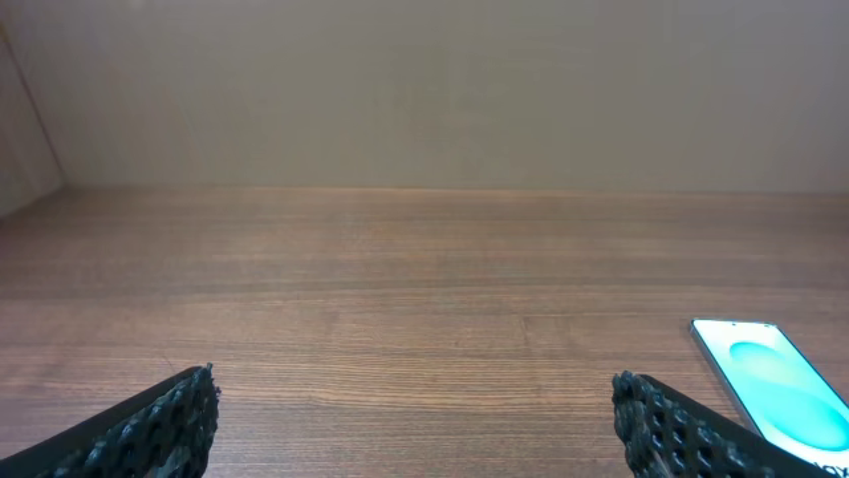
Forward gap along the gripper's axis between gripper tips and the phone at x=793, y=410? Report lengths in inches. Use a full sentence.
The approach-axis offset between the TCP and the phone at x=793, y=410 is 5.5 inches.
Is the phone at x=793, y=410 on the left or right of the gripper as seen in the photo? Use a full sentence.
The side of the gripper that the phone at x=793, y=410 is on is the right.
How far above or below the gripper's pointing line does the phone at x=793, y=410 sit in the in-hand camera? Report lengths in inches. Use a full sentence.
In the eye-in-hand camera, the up/down gap between the gripper's aim and the phone at x=793, y=410 is 6.3 inches down.
